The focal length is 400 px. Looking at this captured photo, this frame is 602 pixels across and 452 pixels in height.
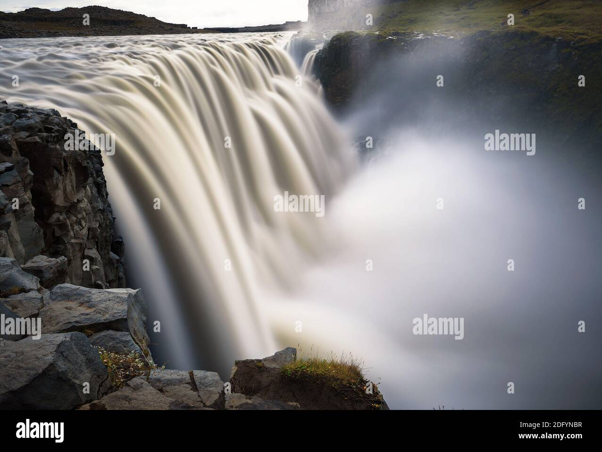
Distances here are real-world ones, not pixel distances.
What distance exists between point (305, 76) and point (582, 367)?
18946 mm

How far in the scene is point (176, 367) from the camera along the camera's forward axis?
8.95m

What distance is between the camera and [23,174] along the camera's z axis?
7.81 meters

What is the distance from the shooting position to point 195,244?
37.6 ft

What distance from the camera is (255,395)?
5.49m

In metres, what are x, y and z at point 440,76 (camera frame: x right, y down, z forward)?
(7.13, -7.63, 20.57)

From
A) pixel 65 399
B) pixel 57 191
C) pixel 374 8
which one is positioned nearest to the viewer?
pixel 65 399

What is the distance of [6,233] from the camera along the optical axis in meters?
6.50

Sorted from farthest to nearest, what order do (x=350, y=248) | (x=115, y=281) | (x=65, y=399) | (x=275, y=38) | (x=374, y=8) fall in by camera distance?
1. (x=374, y=8)
2. (x=275, y=38)
3. (x=350, y=248)
4. (x=115, y=281)
5. (x=65, y=399)

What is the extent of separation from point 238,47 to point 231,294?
639 inches

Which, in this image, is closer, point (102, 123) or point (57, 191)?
point (57, 191)

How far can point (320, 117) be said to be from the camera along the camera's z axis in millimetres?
21896

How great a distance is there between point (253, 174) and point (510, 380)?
36.5 feet

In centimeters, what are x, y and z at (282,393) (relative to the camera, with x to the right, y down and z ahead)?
(-25, 229, 551)

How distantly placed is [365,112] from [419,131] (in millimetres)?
3244

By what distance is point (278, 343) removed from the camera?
10.4m

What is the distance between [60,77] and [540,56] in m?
20.3

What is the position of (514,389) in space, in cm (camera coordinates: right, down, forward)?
(606, 465, 1147)

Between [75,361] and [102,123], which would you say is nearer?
[75,361]

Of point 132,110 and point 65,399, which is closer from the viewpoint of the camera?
point 65,399

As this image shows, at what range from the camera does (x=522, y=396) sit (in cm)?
1144

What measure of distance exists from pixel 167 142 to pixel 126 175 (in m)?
2.34

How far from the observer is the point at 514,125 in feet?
61.5
